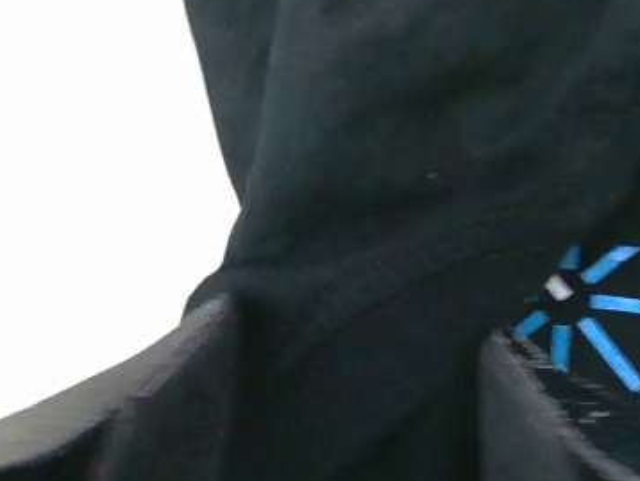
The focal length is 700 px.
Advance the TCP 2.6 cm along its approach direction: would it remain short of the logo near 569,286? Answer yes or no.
No.

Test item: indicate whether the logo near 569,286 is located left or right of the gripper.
Right.

